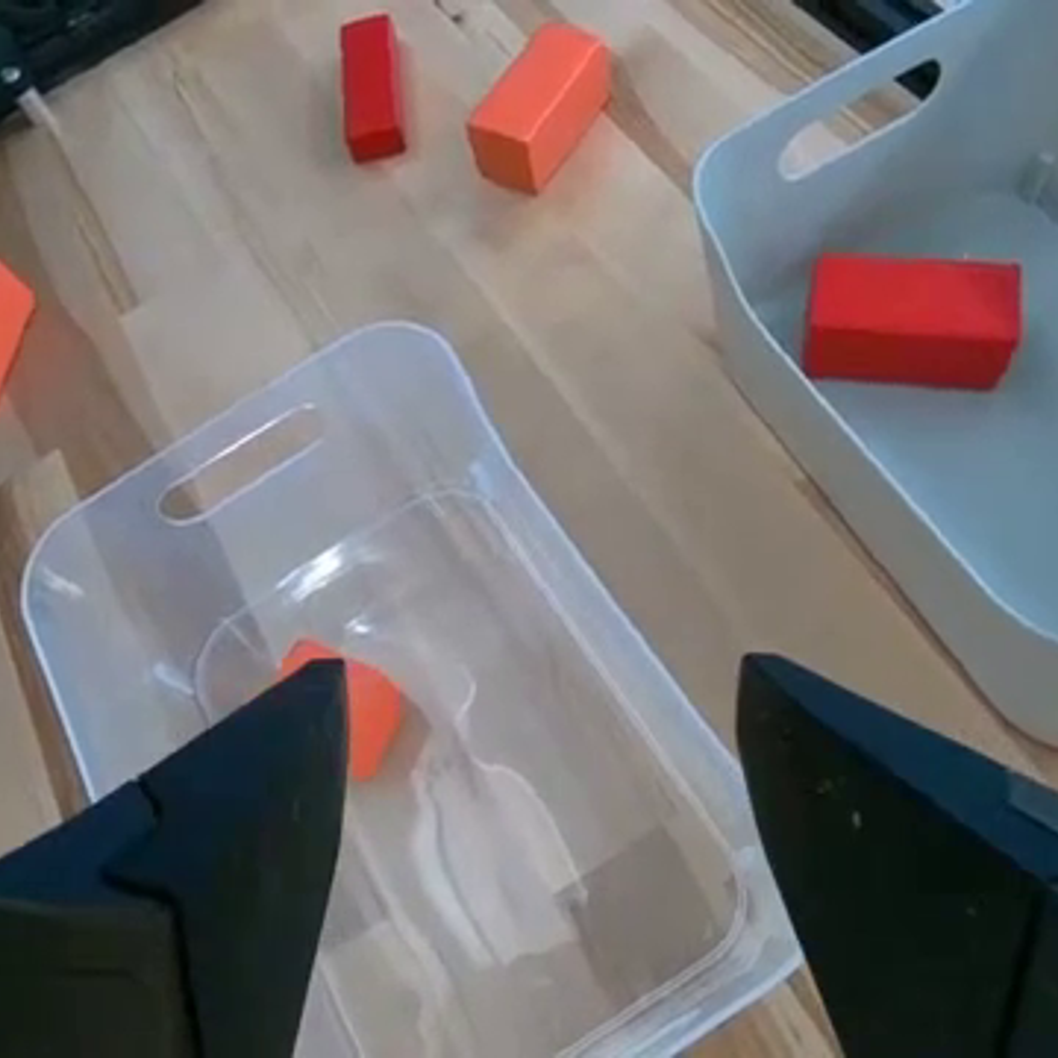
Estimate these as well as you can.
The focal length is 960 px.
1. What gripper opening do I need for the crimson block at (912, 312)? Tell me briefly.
The real-world width of the crimson block at (912, 312) is close to 40 mm.
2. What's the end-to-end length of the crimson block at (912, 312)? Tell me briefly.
At full length, the crimson block at (912, 312) measures close to 61 mm.
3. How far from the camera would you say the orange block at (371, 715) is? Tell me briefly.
The camera sees the orange block at (371, 715) at a depth of 290 mm.
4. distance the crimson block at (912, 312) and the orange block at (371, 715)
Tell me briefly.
Between the crimson block at (912, 312) and the orange block at (371, 715), the distance is 206 mm.
